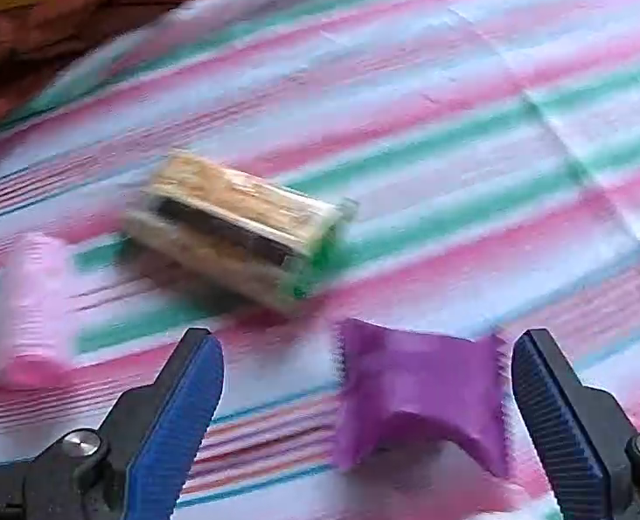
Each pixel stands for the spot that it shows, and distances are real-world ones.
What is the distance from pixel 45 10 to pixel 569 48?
344 millimetres

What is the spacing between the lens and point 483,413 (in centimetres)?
16.2

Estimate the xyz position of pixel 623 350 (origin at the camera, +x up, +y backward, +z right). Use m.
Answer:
(-0.039, -0.184, 0.117)

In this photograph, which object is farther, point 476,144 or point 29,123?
point 29,123

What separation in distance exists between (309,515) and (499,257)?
128 mm

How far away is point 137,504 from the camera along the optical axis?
74 millimetres

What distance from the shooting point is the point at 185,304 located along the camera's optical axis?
23.3 centimetres

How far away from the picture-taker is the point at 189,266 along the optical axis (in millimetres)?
243

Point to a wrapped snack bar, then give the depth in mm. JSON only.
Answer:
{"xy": [239, 238], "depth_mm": 222}

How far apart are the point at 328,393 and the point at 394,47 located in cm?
20.0

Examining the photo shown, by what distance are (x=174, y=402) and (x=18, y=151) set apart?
0.941 ft

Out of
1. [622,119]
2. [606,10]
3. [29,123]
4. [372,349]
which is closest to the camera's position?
[372,349]

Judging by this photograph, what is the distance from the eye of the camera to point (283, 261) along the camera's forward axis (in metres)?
0.213

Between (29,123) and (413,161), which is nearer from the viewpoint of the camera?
(413,161)

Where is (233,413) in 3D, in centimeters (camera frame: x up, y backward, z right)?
(-6.1, -20.4, -3.4)

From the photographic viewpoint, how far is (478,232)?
8.82 inches

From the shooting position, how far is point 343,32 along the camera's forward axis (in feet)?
1.006

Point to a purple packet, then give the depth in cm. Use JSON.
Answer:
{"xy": [422, 395], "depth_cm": 16.2}

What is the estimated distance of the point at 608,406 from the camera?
0.083 metres

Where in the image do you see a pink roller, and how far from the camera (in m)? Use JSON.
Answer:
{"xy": [33, 325], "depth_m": 0.203}
